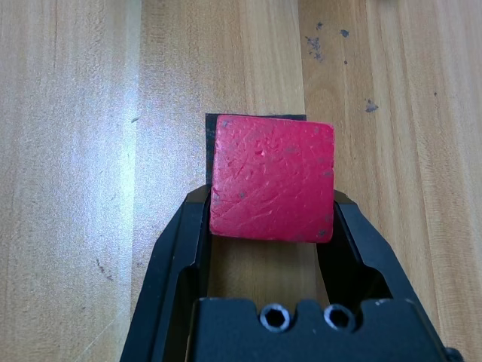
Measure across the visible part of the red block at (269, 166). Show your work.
True span ≈ 4.2 cm
Opposite edges: (268, 239), (271, 116)
Apparent span = √((271 − 268)² + (239 − 116)²) = 123 px
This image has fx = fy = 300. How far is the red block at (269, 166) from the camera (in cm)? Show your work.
Distance = focal length × true span / apparent span = 300 × 4.2 / 123 = 10.2 cm
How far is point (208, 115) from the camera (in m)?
0.139
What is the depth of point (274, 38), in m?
0.153
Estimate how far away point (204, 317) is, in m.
0.058
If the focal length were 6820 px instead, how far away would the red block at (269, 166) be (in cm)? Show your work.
Distance = focal length × true span / apparent span = 6820 × 4.2 / 123 = 232.9 cm
